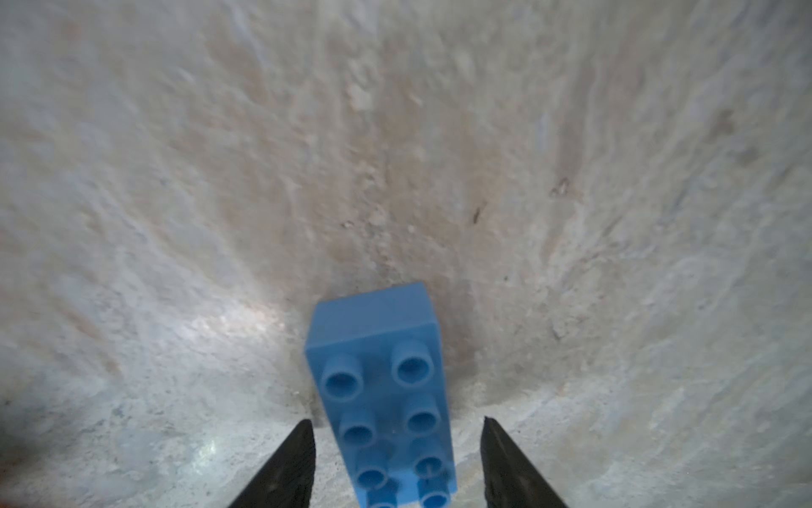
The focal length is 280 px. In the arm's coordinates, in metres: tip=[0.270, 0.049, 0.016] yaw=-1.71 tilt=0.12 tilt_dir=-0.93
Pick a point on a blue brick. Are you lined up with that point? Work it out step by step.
Blue brick: at (373, 324)
Spot straight below the gripper: (395, 431)
Gap right in the image ~ -0.006 m
Gap up in the image ~ 0.045 m
Image right, in the arm's axes = (cos(yaw), sin(yaw)) = (cos(-1.71), sin(-1.71)) = (-0.139, -0.990)
Image up, in the arm's axes = (-sin(yaw), cos(yaw)) = (0.990, -0.139)
Move = gap right * image right + gap up * image up = -0.006 * (-0.139, -0.990) + 0.045 * (0.990, -0.139) = (0.045, 0.000) m
Target = tip + move = (0.270, 0.049) + (0.045, 0.000) = (0.315, 0.049) m
Distance to move = sqrt(0.045**2 + 0.000**2) = 0.045 m
Lined up (within 0.02 m)? 0.045 >= 0.02, so no
